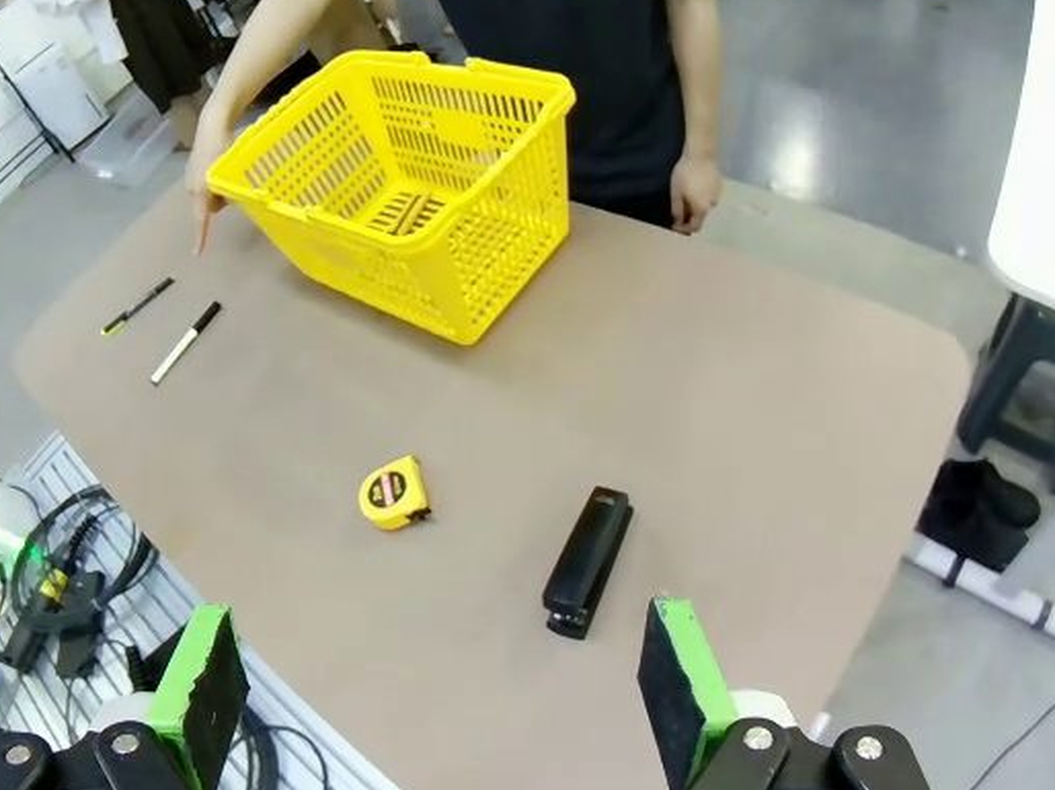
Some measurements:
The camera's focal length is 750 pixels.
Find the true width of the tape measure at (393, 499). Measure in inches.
Something like 2.3 in.
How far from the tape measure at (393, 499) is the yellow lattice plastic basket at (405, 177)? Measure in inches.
roughly 18.6 in
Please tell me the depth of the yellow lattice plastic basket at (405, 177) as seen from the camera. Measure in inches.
Maybe 37.3 in.
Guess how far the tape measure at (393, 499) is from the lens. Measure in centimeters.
Close to 65.8 cm.
